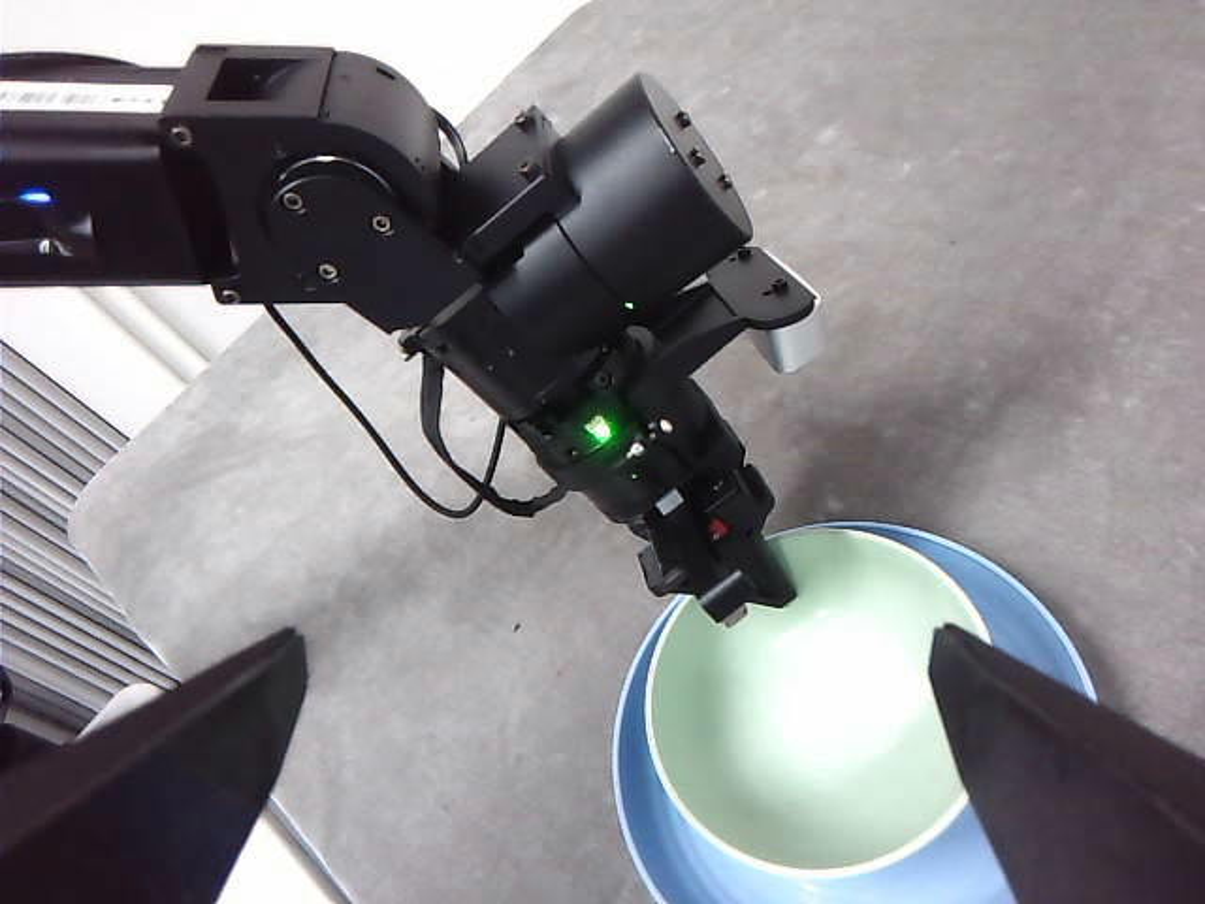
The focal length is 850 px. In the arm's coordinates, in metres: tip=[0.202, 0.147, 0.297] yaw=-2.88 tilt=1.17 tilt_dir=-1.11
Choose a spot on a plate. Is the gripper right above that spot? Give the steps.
Plate: at (637, 791)
Where the gripper would land: below the image
Gap right in the image ≈ -0.101 m
Gap up in the image ≈ 0.086 m
Image right, in the arm's axes = (cos(yaw), sin(yaw)) = (cos(-2.88), sin(-2.88)) = (-0.966, -0.259)
Image up, in the arm's axes = (-sin(yaw), cos(yaw)) = (0.259, -0.966)
Move = gap right · image right + gap up · image up = -0.101 · (-0.966, -0.259) + 0.086 · (0.259, -0.966) = (0.120, -0.057) m
Goal = tip + move = (0.202, 0.147) + (0.120, -0.057) = (0.322, 0.090) m
Length of the move = √(0.120² + (-0.057)²) = 0.133 m
Lined up (within 0.02 m)? 0.133 ≥ 0.02, so no
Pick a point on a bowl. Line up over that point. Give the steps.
Bowl: at (810, 735)
Where the gripper would land: below the image
Gap right in the image ≈ -0.024 m
Gap up in the image ≈ 0.104 m
Image right, in the arm's axes = (cos(yaw), sin(yaw)) = (cos(-2.88), sin(-2.88)) = (-0.966, -0.259)
Image up, in the arm's axes = (-sin(yaw), cos(yaw)) = (0.259, -0.966)
Move = gap right · image right + gap up · image up = -0.024 · (-0.966, -0.259) + 0.104 · (0.259, -0.966) = (0.050, -0.094) m
Goal = tip + move = (0.202, 0.147) + (0.050, -0.094) = (0.252, 0.053) m
Length of the move = √(0.050² + (-0.094)²) = 0.106 m
Lined up already (within 0.02 m)? 0.106 ≥ 0.02, so no
